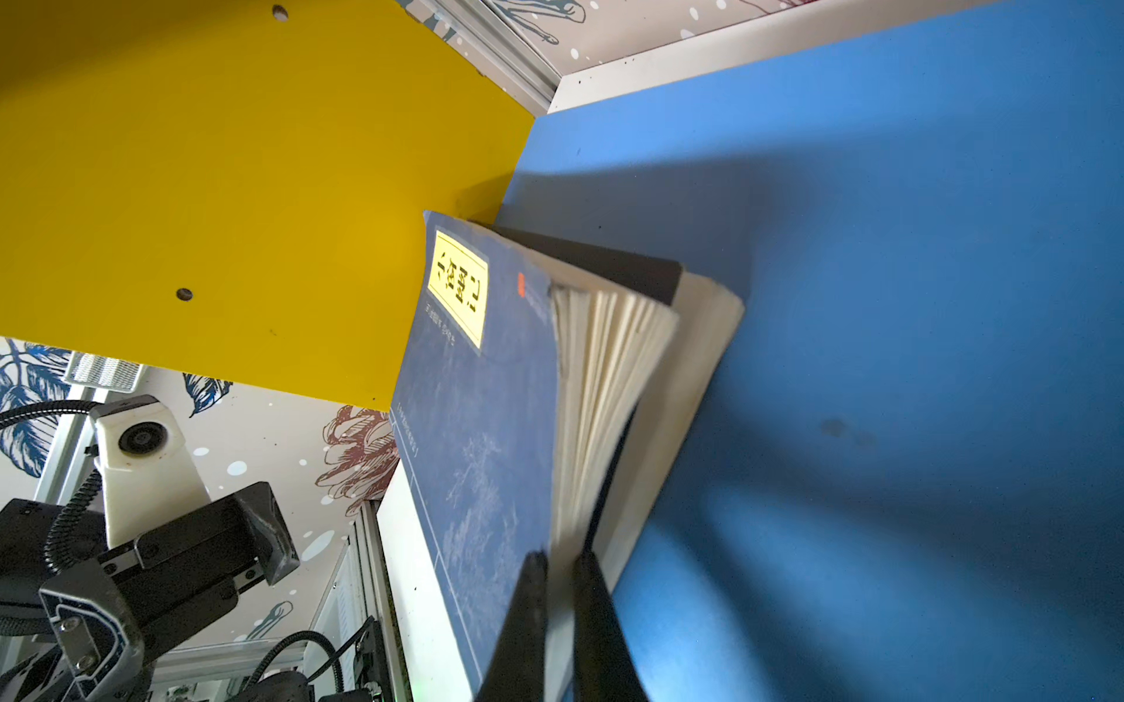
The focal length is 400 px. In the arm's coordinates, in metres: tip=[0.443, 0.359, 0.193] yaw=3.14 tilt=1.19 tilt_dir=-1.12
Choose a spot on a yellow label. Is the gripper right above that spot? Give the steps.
Yellow label: at (458, 274)
Going straight down, the gripper lands at: (639, 572)
Offset right in the picture ≈ -0.054 m
Offset up in the picture ≈ 0.113 m
Picture right, in the arm's axes = (cos(yaw), sin(yaw)) = (cos(3.14), sin(3.14)) = (-1.000, 0.002)
Picture up, in the arm's axes = (-sin(yaw), cos(yaw)) = (-0.002, -1.000)
Move = offset right * picture right + offset up * picture up = -0.054 * (-1.000, 0.002) + 0.113 * (-0.002, -1.000) = (0.054, -0.113) m
Goal = tip + move = (0.443, 0.359) + (0.054, -0.113) = (0.497, 0.246) m
Length of the move = sqrt(0.054^2 + (-0.113)^2) = 0.125 m
Lined up (within 0.02 m)? 0.125 >= 0.02, so no
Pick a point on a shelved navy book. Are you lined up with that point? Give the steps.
Shelved navy book: at (568, 344)
Going straight down, the gripper lands at: (639, 572)
Offset right in the picture ≈ 0.028 m (measured parallel to the ground, though from here the point appears left of the landing spot)
Offset up in the picture ≈ 0.038 m
Picture right, in the arm's axes = (cos(yaw), sin(yaw)) = (cos(3.14), sin(3.14)) = (-1.000, 0.002)
Picture up, in the arm's axes = (-sin(yaw), cos(yaw)) = (-0.002, -1.000)
Move = offset right * picture right + offset up * picture up = 0.028 * (-1.000, 0.002) + 0.038 * (-0.002, -1.000) = (-0.028, -0.038) m
Goal = tip + move = (0.443, 0.359) + (-0.028, -0.038) = (0.415, 0.321) m
Length of the move = sqrt((-0.028)^2 + (-0.038)^2) = 0.047 m
Lined up (within 0.02 m)? 0.047 >= 0.02, so no
